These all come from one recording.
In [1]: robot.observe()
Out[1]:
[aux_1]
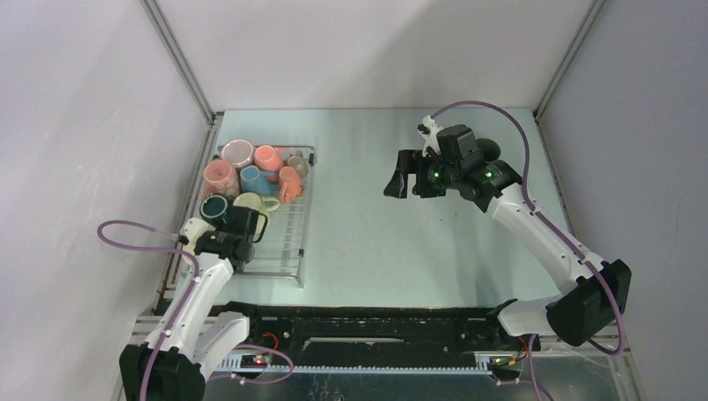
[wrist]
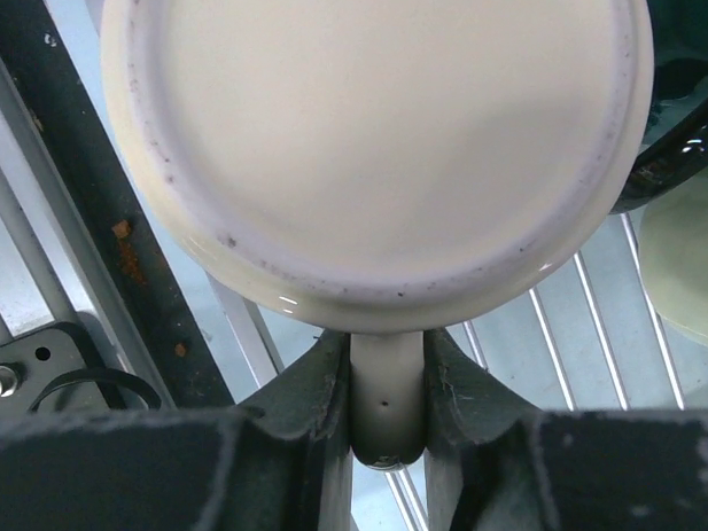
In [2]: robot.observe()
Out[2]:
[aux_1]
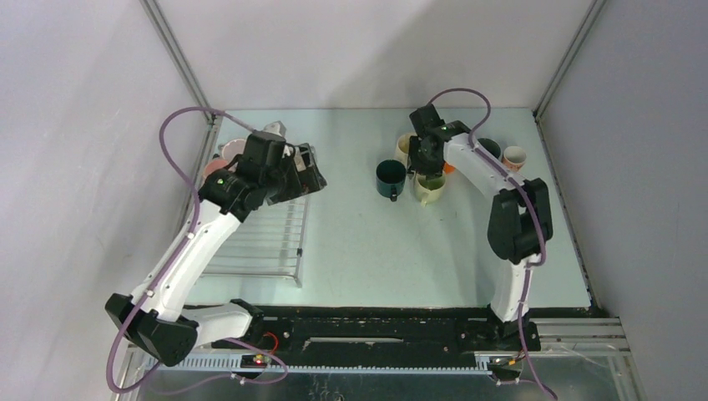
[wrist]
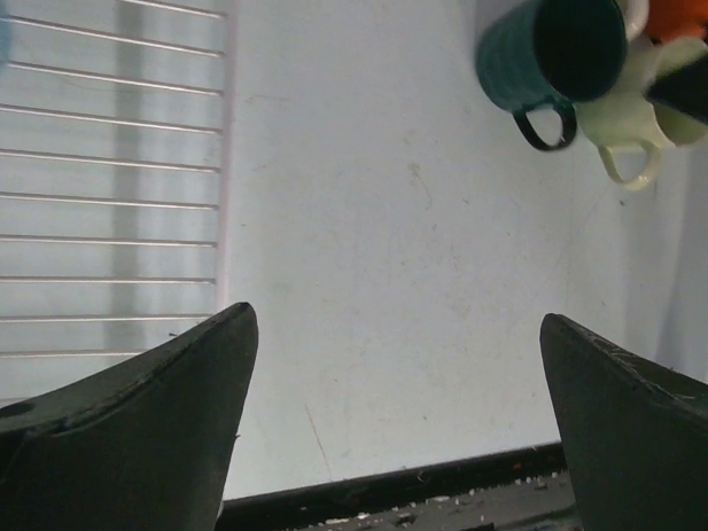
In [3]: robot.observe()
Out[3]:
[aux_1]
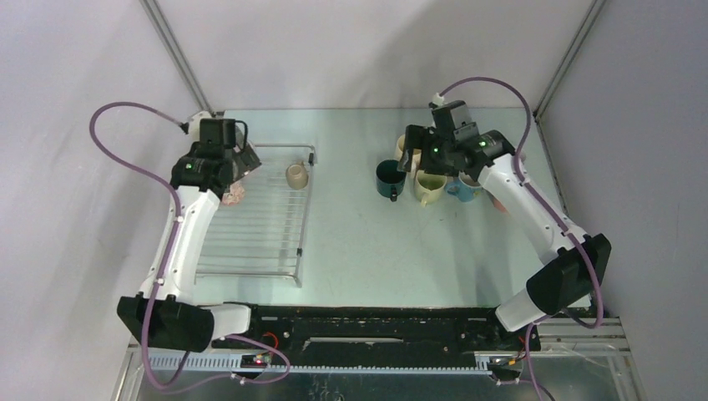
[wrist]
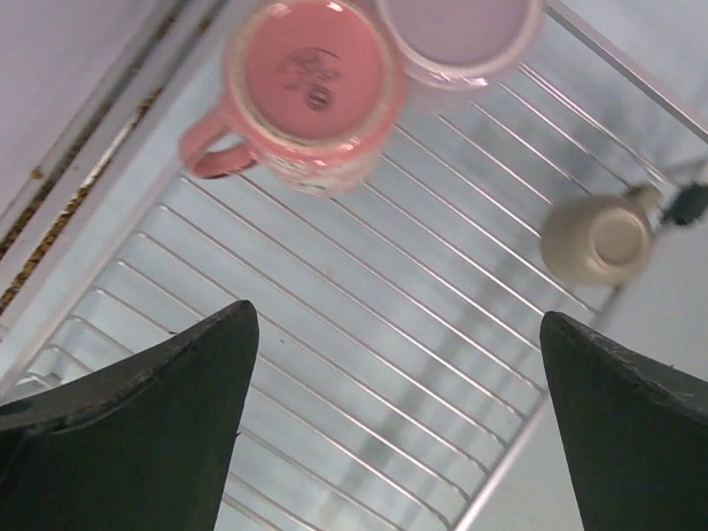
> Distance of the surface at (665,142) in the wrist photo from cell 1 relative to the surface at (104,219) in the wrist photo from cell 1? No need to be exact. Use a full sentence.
Measured in 3D, the distance from the surface at (104,219) in the wrist photo from cell 1 to the surface at (665,142) in the wrist photo from cell 1 is 0.23 m.
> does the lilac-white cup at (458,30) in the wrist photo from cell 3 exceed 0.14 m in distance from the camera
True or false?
true
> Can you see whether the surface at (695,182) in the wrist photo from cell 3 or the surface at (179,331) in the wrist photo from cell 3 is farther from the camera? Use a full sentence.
Between the surface at (695,182) in the wrist photo from cell 3 and the surface at (179,331) in the wrist photo from cell 3, the one lying at greater depth is the surface at (179,331) in the wrist photo from cell 3.
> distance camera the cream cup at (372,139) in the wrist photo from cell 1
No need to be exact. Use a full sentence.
Judging by eye, the cream cup at (372,139) in the wrist photo from cell 1 is 0.09 m from the camera.
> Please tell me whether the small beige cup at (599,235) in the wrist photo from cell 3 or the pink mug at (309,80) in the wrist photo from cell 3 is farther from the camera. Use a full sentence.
Between the pink mug at (309,80) in the wrist photo from cell 3 and the small beige cup at (599,235) in the wrist photo from cell 3, the one that lies farther from the camera is the small beige cup.
